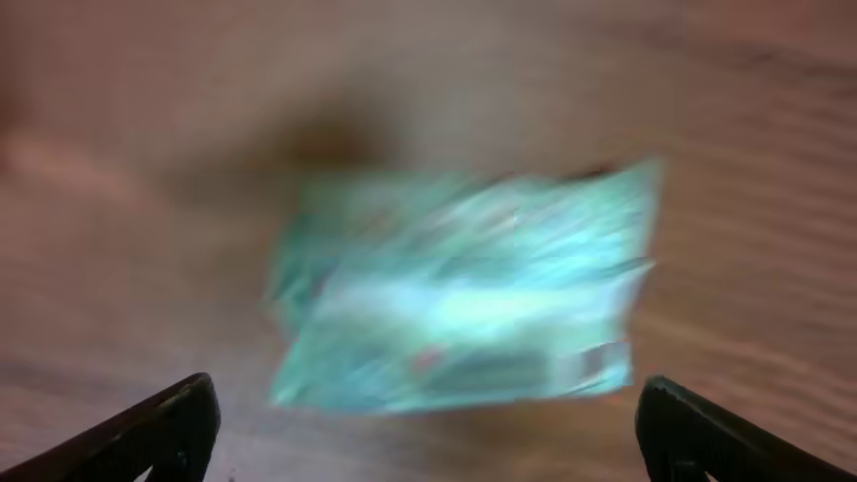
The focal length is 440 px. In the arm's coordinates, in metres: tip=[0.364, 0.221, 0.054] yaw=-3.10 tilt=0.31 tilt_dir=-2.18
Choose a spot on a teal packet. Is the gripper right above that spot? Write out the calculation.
Teal packet: at (457, 281)
Where the gripper would land: (391, 307)
Offset right in the image: about 0.023 m
Offset up in the image: about 0.008 m
Image right, in the arm's axes = (cos(yaw), sin(yaw)) = (cos(-3.10), sin(-3.10)) = (-0.999, -0.042)
Image up, in the arm's axes = (-sin(yaw), cos(yaw)) = (0.042, -0.999)
Move = offset right * image right + offset up * image up = 0.023 * (-0.999, -0.042) + 0.008 * (0.042, -0.999) = (-0.023, -0.009) m
Goal = tip + move = (0.364, 0.221) + (-0.023, -0.009) = (0.341, 0.212) m
Length of the move = sqrt((-0.023)^2 + (-0.009)^2) = 0.025 m
Lined up (within 0.02 m)? 0.025 >= 0.02, so no
